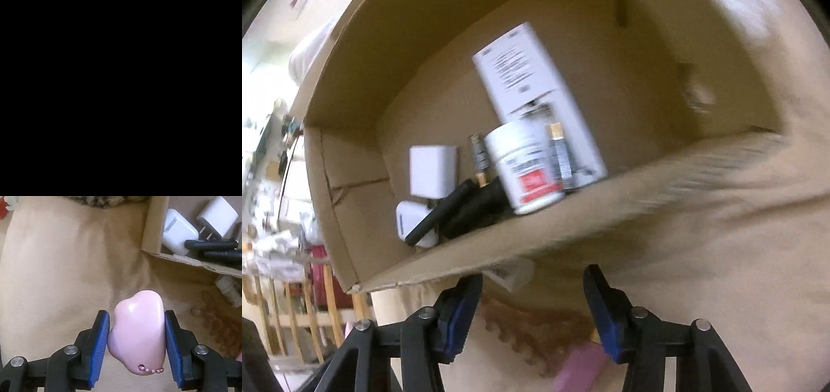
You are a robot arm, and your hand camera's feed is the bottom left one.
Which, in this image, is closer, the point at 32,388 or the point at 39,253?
the point at 32,388

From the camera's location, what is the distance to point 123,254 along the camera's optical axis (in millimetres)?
215

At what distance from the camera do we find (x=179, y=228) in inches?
7.78

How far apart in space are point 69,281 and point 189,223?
0.524 ft

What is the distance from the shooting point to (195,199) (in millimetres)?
205

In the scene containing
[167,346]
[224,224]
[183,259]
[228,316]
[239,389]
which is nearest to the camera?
[239,389]

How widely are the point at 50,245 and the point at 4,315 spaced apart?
11.0 centimetres

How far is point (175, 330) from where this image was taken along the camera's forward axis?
0.099 m

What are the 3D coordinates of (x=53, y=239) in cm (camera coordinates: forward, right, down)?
(21.2, -8.5, -6.6)

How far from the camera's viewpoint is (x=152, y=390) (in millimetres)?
200

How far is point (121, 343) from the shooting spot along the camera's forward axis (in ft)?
0.365

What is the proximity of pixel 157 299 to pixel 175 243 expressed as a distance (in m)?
0.113

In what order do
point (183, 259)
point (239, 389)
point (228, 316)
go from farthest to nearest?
point (228, 316) → point (183, 259) → point (239, 389)

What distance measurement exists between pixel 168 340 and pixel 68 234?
176mm

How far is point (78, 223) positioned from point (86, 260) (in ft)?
0.171

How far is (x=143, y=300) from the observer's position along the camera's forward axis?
4.62 inches

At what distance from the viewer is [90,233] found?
0.215m

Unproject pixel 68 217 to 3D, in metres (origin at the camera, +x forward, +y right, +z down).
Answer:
(0.216, -0.070, -0.097)

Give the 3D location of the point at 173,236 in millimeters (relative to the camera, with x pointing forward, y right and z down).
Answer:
(200, 61, -66)

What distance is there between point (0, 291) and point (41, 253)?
75 millimetres

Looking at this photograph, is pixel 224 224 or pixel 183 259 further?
pixel 224 224

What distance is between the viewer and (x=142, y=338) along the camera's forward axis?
4.32 inches
